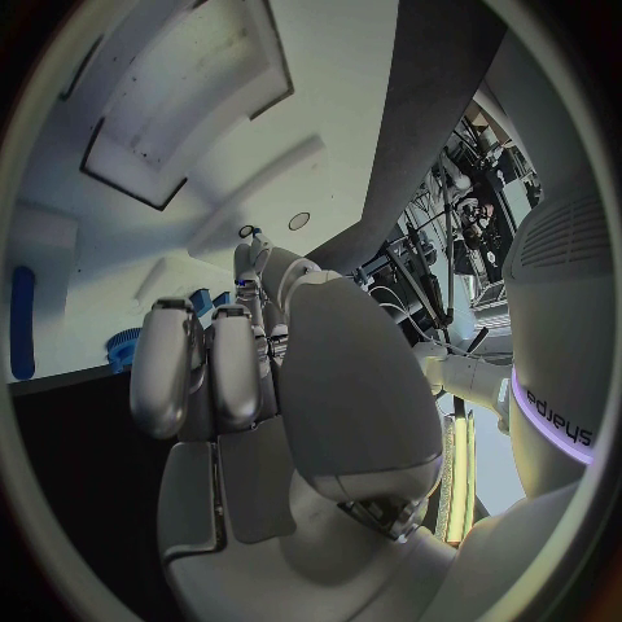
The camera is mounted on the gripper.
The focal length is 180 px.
Comparing how far point (373, 179) and point (280, 178) are from the camera, the farther is point (373, 179).
From the viewpoint of this photo, point (264, 172) is 4 inches away.
The straight-line distance between point (264, 172) and point (183, 263) is 3 inches.
